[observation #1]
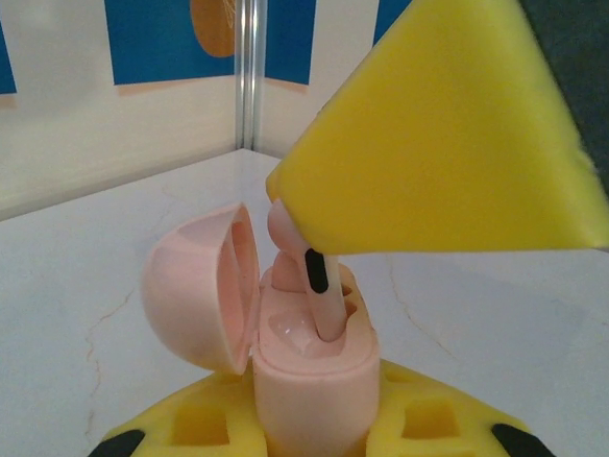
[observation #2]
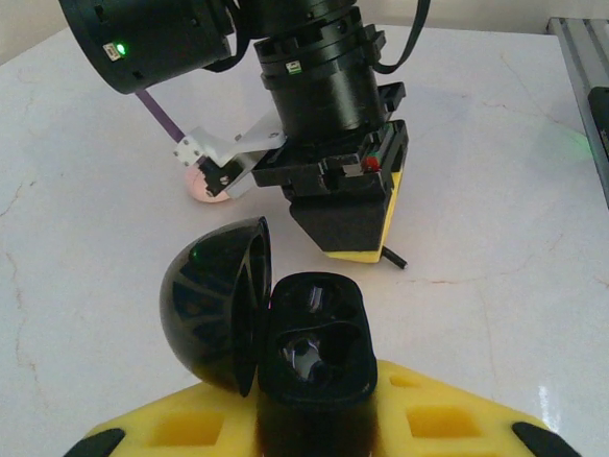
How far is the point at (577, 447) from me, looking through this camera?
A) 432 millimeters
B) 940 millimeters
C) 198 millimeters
C
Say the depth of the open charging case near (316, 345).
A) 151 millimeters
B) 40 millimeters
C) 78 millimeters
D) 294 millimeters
C
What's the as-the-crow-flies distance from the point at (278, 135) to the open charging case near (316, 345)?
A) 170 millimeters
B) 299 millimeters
A
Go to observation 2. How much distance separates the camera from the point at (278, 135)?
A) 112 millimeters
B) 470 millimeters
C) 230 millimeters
C
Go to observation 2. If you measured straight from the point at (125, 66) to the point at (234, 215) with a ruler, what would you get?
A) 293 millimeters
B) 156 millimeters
B
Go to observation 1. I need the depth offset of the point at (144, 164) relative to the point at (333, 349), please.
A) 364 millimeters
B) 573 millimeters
B
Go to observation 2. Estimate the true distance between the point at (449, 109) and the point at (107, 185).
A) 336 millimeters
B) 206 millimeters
A
